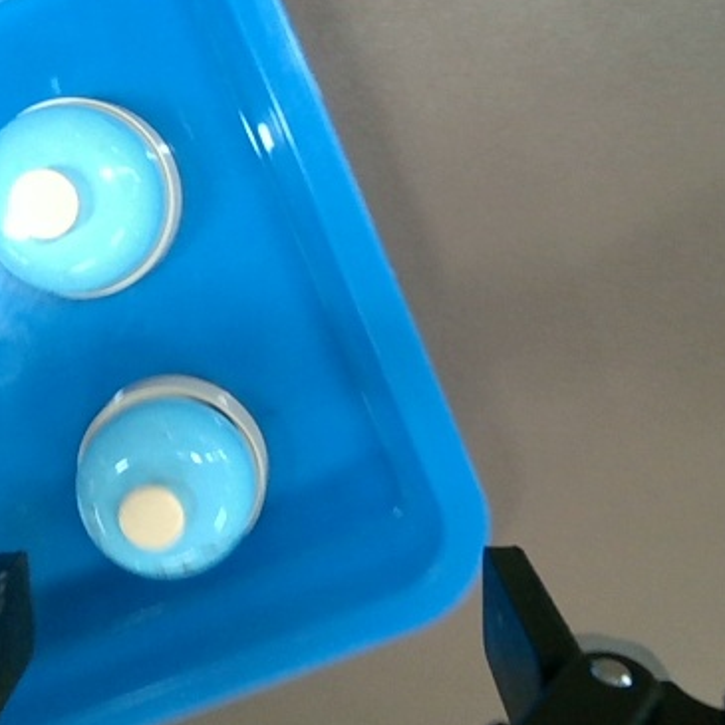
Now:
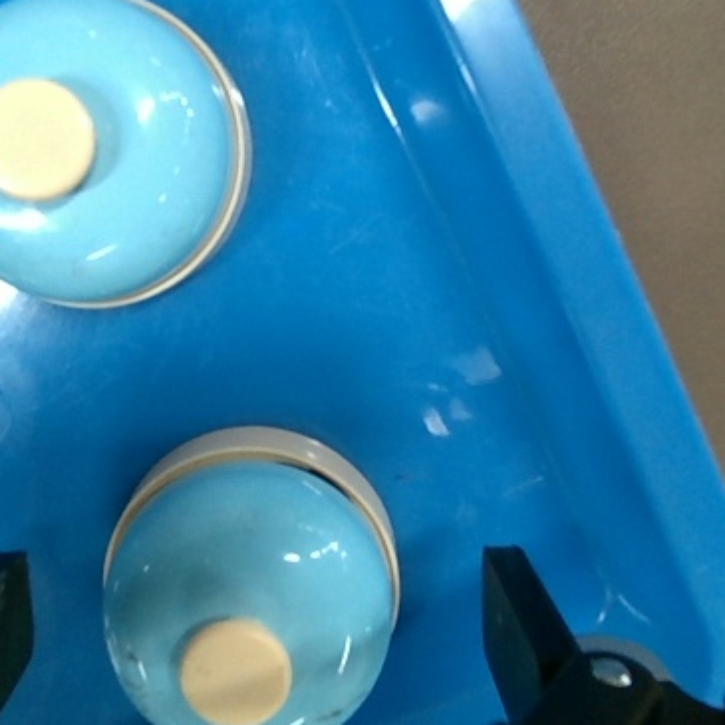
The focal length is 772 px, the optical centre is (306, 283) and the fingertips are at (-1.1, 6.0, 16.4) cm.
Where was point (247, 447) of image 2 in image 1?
[169, 388]
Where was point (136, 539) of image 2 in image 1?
[97, 439]
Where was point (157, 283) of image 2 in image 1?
[117, 283]
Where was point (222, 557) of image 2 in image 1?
[148, 453]
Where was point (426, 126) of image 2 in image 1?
[285, 182]
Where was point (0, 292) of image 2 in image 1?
[17, 282]
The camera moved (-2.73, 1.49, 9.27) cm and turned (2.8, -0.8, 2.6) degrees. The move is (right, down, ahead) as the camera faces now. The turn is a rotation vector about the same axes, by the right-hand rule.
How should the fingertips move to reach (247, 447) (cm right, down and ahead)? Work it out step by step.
Same point in image 1: (169, 388)
Lens distortion: small
With the camera's turn undone = (169, 388) rotated by (-2.8, 0.8, -2.6) degrees = (185, 432)
Parallax in x = 185 - 247 = -62 px
Pixels from centre = 185 - 306 = -121 px
Depth = (focal length * move right - pixels from centre * move ahead) / parallax = (772 * (-2.73) - (-121) * 9.27) / (-62) = (-2107.56 - (-1121.67)) / (-62) = -985.89 / (-62) = 15.9 cm
Right of the camera = (x - centre x) * depth / focal length = (247 - 306) * 15.9 / 772 = -1.2 cm
Down from the camera = (y - centre y) * depth / focal length = (447 - 283) * 15.9 / 772 = 3.4 cm
From the fingertips = (right, down, depth) - fingertips = (-1.2, 3.4, 15.9) - (-1.1, 6.0, 16.4) = (-0.1, -2.6, -0.5) cm
Between the fingers? no
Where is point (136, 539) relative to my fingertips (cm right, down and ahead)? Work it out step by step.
Same point in image 1: (97, 439)
Lens distortion: small
With the camera's turn undone = (97, 439) rotated by (-2.8, 0.8, -2.6) degrees = (114, 487)
Parallax in y = 487 - 539 = -52 px
Pixels from centre = 487 - 283 = 204 px
Depth = (focal length * move down - pixels from centre * move ahead) / parallax = (772 * 1.49 - 204 * 9.27) / (-52) = (1150.28 - 1891.08) / (-52) = -740.8 / (-52) = 14.2 cm
Right of the camera = (x - centre x) * depth / focal length = (136 - 306) * 14.2 / 772 = -3.1 cm
Down from the camera = (y - centre y) * depth / focal length = (539 - 283) * 14.2 / 772 = 4.7 cm
From the fingertips = (right, down, depth) - fingertips = (-3.1, 4.7, 14.2) - (-1.1, 6.0, 16.4) = (-2.0, -1.3, -2.2) cm
Between the fingers? maybe
